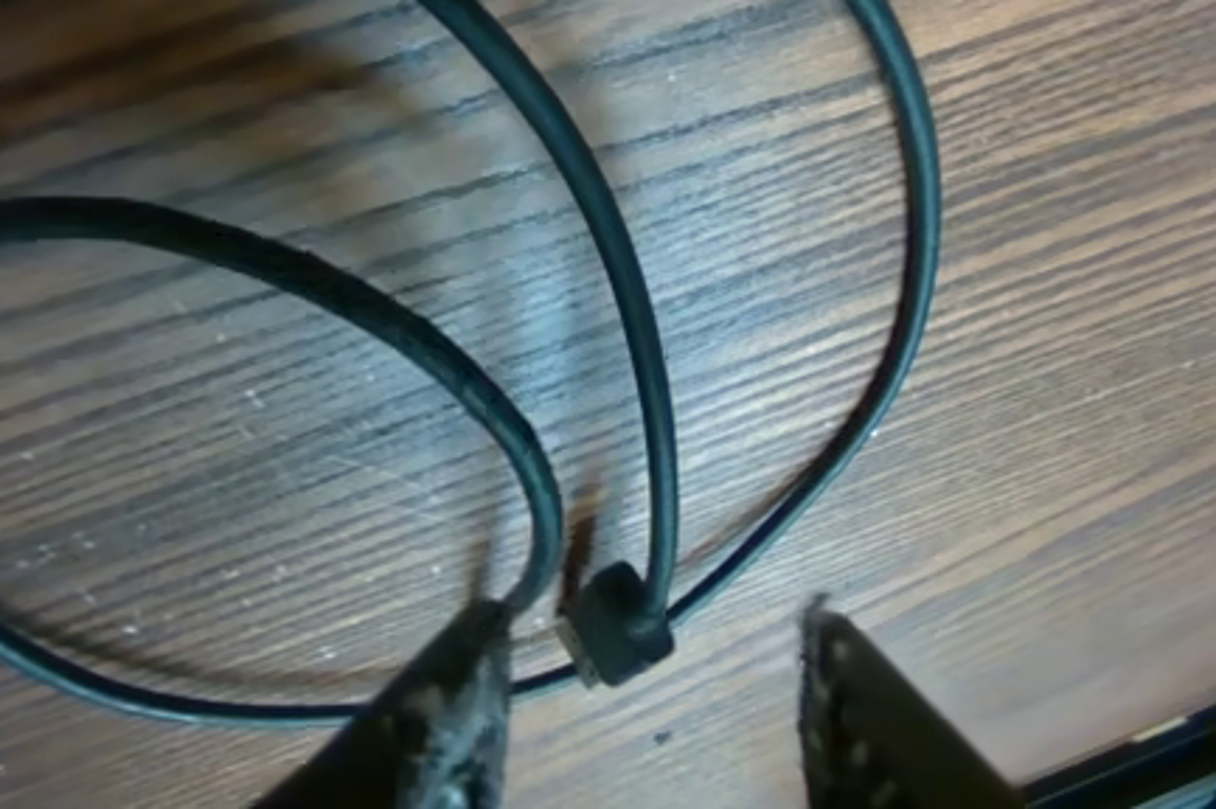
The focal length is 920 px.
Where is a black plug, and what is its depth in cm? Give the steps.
Position in the image: (613, 630)
Endpoints: (586, 585), (638, 672)
Size in pixels = √((638 − 586)² + (672 − 585)²) = 101 px
Real size ≈ 1.5 cm
Depth = focal length × real size ÷ size in pixels = 920 × 1.5 ÷ 101 = 13.7 cm
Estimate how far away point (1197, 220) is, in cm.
13.3
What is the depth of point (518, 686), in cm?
16.3
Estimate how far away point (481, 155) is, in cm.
9.1
